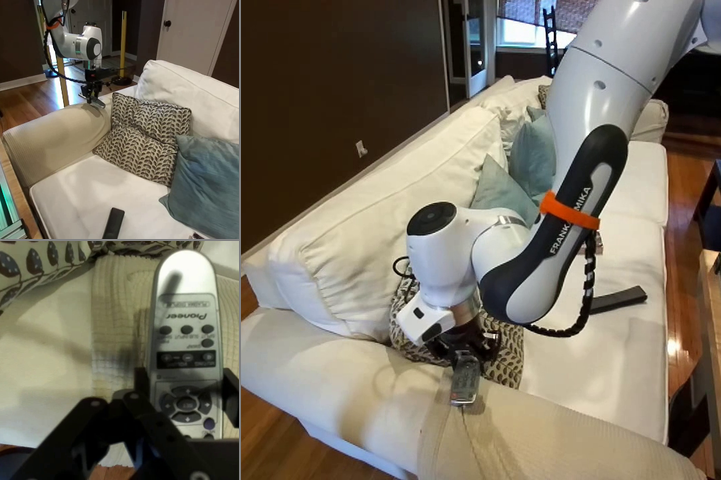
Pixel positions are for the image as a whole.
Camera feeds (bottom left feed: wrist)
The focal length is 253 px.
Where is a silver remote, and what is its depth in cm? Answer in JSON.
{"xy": [187, 342], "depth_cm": 14.8}
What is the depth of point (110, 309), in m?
0.219
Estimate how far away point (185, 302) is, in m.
0.145
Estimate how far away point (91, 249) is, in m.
0.236
